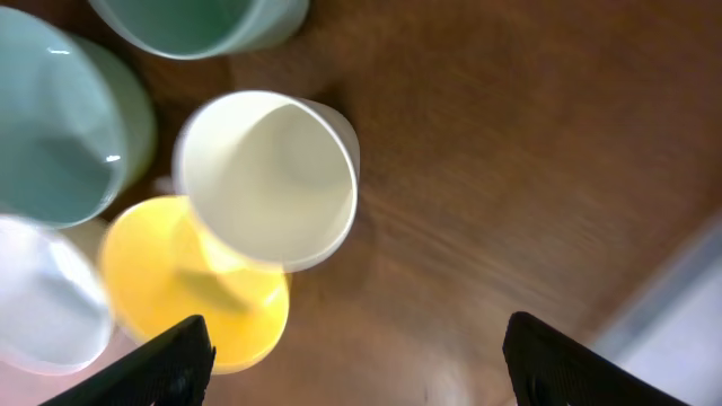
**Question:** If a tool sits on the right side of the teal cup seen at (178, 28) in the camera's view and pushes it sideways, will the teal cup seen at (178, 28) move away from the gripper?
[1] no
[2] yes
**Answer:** 2

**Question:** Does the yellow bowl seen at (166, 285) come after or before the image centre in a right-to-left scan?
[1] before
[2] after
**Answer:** 2

